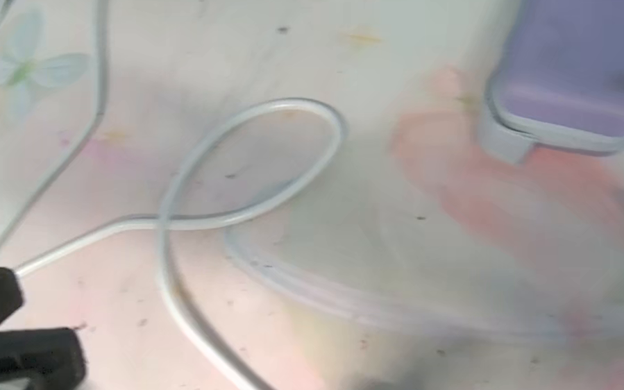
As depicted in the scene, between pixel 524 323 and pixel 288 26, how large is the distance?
261 millimetres

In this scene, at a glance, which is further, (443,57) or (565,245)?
(443,57)

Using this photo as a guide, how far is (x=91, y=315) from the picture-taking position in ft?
0.975

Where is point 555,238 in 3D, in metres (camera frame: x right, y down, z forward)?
(0.139, 0.027, 0.303)

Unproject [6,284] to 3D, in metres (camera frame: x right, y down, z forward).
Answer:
(-0.098, 0.026, 0.134)

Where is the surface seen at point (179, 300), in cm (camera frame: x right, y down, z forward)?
(-8.9, 6.6, 29.8)

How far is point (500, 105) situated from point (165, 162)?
0.724 ft

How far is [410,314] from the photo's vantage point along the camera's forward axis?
287 millimetres

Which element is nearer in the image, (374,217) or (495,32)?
(374,217)

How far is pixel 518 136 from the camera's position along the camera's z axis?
302 mm

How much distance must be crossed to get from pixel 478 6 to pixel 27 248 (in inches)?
14.54

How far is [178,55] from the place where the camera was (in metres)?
0.394

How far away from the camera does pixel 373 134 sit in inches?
13.53

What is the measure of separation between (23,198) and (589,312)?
389 mm

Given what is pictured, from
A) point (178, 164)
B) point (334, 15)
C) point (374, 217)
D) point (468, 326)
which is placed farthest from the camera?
point (334, 15)

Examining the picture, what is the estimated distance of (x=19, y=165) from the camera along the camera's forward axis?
35.9 centimetres

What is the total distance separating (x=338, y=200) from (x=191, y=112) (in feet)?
0.440

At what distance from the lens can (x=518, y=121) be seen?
0.297 meters

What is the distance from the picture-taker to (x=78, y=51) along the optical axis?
407 mm

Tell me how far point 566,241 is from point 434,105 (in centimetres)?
11.5

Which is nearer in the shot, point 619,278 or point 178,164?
point 619,278

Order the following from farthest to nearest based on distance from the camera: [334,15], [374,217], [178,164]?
[334,15]
[178,164]
[374,217]

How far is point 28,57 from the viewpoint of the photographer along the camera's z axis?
41.1 cm
